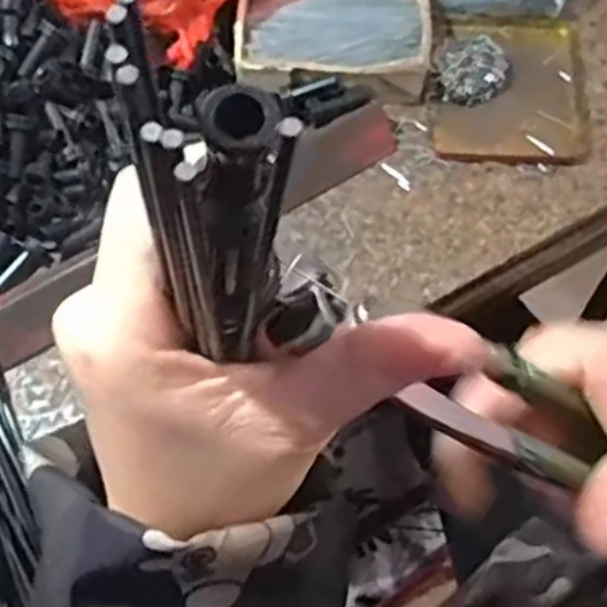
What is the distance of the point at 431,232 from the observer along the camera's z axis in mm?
530

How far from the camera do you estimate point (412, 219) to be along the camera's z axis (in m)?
0.534

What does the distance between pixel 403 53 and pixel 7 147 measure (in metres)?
0.267

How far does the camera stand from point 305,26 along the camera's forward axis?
1.912 feet

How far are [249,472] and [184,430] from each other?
0.80 inches

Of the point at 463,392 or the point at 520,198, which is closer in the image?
the point at 463,392

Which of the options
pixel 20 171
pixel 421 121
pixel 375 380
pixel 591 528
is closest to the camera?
pixel 375 380

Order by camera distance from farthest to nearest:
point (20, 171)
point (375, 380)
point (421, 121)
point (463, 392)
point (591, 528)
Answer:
1. point (421, 121)
2. point (20, 171)
3. point (463, 392)
4. point (591, 528)
5. point (375, 380)

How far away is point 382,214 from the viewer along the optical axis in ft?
1.765

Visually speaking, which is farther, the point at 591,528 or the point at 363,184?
the point at 363,184

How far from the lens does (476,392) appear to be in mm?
289

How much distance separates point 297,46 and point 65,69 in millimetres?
157

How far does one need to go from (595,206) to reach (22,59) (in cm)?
37.7

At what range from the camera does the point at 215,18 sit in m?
0.576

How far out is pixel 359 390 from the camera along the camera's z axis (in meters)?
0.198

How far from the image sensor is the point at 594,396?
0.977 feet

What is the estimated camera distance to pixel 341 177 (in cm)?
55.0

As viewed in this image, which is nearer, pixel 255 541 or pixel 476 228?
pixel 255 541

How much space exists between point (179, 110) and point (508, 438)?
37.2cm

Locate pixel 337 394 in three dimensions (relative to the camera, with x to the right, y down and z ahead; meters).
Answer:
(0.008, 0.022, 0.200)

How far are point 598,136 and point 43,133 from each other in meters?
0.361

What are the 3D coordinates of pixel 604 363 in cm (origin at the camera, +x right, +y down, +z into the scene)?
(10.8, 2.2, 30.3)

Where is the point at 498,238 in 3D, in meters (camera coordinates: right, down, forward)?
(0.123, -0.041, 0.528)
